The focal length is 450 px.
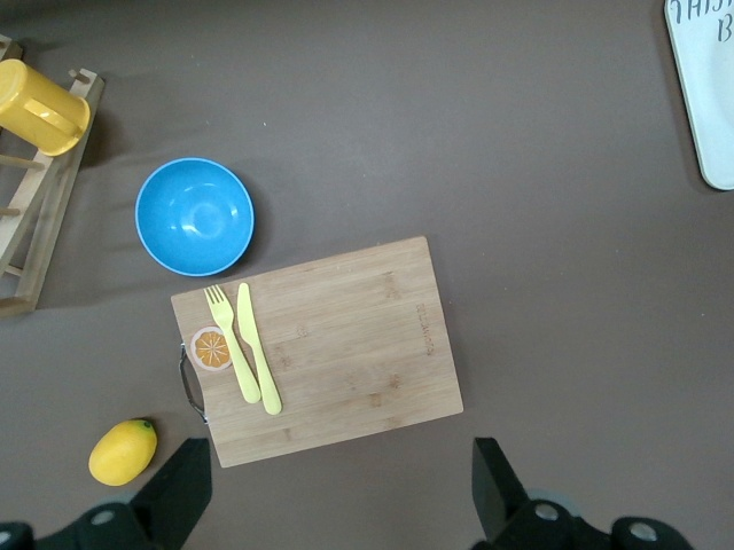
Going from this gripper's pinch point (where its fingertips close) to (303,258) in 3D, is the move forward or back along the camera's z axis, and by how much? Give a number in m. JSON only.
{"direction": "forward", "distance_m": 0.401}

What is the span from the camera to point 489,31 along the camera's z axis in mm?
543

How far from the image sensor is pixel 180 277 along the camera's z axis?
56.3cm

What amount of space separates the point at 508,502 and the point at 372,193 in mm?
477

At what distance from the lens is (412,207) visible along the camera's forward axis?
56.3 cm

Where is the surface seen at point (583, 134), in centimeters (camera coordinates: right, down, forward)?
(26.9, -18.4, 55.9)

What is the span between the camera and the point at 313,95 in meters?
0.545

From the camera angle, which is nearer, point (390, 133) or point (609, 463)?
point (390, 133)

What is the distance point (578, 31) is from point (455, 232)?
289 millimetres

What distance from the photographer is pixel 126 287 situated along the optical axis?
563 millimetres

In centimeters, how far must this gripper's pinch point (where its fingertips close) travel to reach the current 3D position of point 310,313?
40.3

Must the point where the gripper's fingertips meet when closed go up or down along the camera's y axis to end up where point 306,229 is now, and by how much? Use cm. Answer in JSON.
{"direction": "up", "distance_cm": 12.6}

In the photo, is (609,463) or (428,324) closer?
(428,324)

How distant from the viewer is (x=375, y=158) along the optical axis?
555 mm

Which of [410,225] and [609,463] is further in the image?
[609,463]

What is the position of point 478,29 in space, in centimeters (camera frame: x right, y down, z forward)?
(13.3, -30.9, 54.2)

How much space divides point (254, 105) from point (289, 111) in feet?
0.144

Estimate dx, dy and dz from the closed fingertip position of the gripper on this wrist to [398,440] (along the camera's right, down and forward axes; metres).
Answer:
(0.048, 0.153, 0.430)

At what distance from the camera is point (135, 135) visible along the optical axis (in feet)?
1.784

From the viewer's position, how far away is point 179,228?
0.538 meters

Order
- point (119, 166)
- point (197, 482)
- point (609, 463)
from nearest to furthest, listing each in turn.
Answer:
1. point (197, 482)
2. point (119, 166)
3. point (609, 463)

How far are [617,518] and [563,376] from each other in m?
0.223

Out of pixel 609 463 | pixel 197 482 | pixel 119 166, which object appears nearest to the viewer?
pixel 197 482

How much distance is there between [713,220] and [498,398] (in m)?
0.365

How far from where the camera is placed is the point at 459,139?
0.556m

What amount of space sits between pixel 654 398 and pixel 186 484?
25.57 inches

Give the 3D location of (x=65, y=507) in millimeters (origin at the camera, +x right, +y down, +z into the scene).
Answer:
(-409, 305, 592)
